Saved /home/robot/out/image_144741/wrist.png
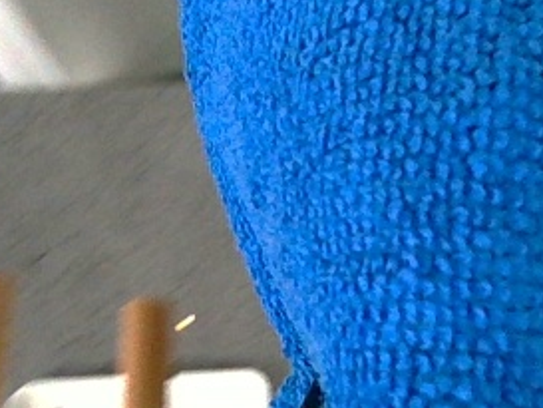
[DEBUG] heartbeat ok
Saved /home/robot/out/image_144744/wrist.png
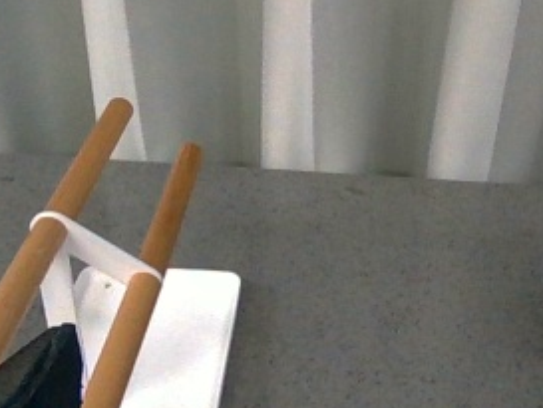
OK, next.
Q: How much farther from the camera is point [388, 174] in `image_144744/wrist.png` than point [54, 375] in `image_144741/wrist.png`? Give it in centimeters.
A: 34.9 cm.
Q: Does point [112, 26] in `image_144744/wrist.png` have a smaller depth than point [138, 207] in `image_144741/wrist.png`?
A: Nope.
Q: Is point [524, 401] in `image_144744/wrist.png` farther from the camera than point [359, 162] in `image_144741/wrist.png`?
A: Yep.
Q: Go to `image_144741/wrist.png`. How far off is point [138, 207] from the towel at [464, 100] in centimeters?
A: 34.9 cm.
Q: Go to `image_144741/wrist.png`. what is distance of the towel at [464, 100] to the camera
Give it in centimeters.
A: 6.7 cm.
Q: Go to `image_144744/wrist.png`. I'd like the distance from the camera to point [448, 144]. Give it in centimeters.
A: 66.3 cm.
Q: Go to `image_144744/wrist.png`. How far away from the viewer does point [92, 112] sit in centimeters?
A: 71.7 cm.
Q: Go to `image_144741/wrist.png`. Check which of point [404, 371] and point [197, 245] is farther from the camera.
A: Point [197, 245].
